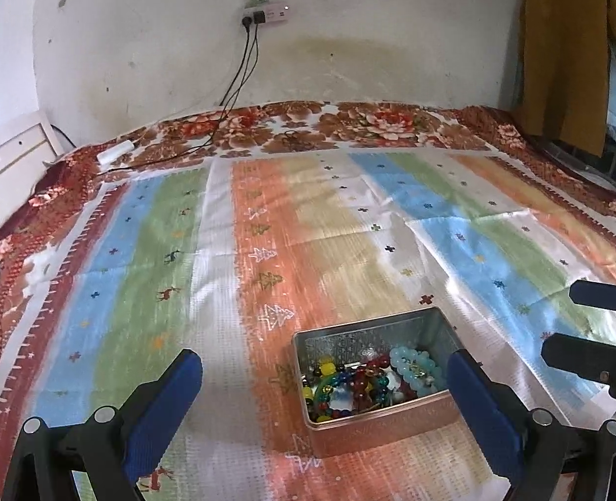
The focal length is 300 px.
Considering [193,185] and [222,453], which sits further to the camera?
[193,185]

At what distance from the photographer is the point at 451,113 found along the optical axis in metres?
1.08

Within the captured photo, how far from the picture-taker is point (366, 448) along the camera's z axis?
0.22 m

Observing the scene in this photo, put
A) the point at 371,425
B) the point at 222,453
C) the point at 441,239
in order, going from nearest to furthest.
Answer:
the point at 371,425 → the point at 222,453 → the point at 441,239

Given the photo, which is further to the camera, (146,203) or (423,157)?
(423,157)

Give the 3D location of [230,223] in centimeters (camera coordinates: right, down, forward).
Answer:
(-14.0, -5.0, 53.8)

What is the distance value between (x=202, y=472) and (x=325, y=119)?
41.56 inches

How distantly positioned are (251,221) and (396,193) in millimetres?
309

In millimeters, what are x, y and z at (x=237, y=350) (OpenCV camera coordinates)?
(-77, 107, 309)

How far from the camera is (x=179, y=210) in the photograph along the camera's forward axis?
1.911 ft

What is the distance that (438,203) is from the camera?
58.3 cm

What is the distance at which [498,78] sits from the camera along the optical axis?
3.528ft

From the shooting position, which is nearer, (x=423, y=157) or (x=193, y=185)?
(x=193, y=185)

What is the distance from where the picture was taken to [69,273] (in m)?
0.42

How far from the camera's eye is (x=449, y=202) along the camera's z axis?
585 mm

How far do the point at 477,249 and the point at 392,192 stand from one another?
0.23 m

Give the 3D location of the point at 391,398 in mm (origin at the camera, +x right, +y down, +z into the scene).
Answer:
(77, 137, 251)

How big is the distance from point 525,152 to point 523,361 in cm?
104.9

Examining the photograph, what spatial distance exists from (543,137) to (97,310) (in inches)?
59.69

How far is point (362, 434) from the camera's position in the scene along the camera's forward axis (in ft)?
0.64

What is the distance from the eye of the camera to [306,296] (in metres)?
0.38

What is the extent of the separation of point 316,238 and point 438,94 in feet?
3.52

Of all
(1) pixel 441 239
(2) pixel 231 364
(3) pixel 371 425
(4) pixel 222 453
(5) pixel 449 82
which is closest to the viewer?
(3) pixel 371 425
